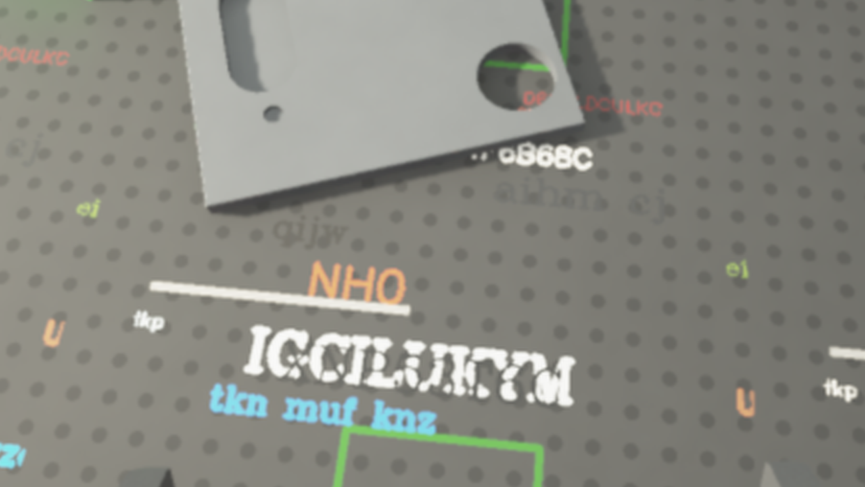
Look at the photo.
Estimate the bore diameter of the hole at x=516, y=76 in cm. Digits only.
3.9
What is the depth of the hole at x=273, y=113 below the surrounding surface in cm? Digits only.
0.3
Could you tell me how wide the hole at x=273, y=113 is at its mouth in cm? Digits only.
1.0
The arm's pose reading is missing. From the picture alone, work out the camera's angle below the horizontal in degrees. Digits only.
69
